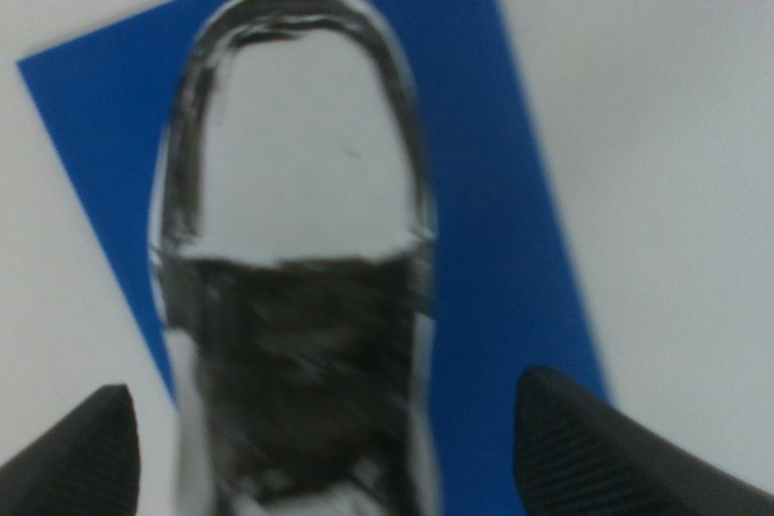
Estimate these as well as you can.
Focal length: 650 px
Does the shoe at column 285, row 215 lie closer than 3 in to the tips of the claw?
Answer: yes
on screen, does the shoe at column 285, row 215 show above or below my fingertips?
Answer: above
